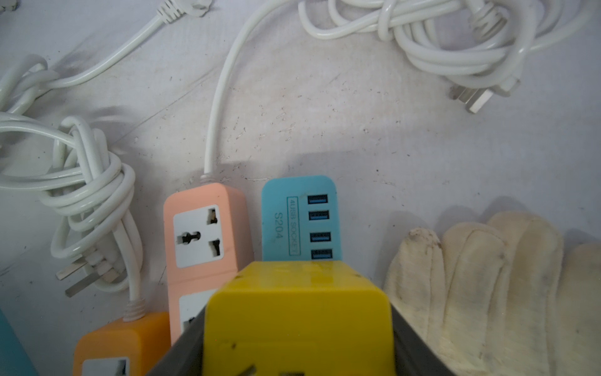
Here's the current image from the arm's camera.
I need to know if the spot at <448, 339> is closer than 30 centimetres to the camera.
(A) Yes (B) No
A
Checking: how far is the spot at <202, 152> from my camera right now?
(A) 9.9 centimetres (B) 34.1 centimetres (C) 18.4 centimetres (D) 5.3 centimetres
C
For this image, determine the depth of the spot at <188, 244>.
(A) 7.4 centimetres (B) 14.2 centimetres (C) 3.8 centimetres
B
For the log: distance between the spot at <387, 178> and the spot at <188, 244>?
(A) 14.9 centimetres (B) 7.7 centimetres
A
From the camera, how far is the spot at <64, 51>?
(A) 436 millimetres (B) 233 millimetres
B
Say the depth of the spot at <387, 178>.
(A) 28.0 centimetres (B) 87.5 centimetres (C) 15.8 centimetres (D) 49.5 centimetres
C
